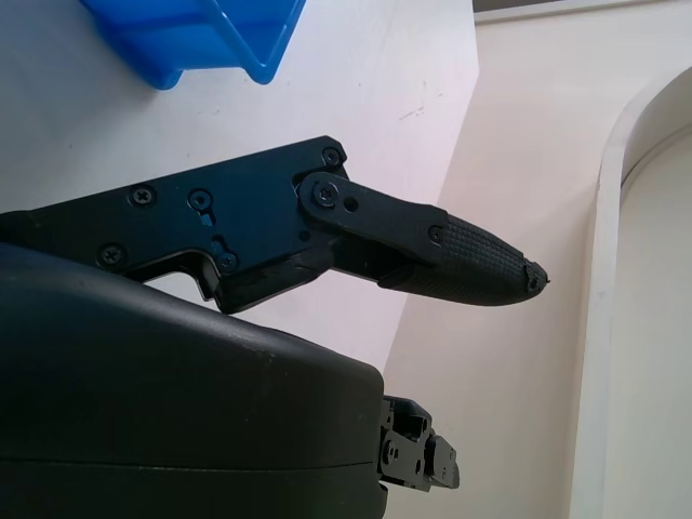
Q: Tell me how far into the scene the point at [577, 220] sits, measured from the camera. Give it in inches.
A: ~26 inches
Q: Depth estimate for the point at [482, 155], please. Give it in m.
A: ~0.77 metres
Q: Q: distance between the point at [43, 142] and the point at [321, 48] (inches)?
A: ~9 inches
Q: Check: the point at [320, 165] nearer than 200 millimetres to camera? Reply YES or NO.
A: YES
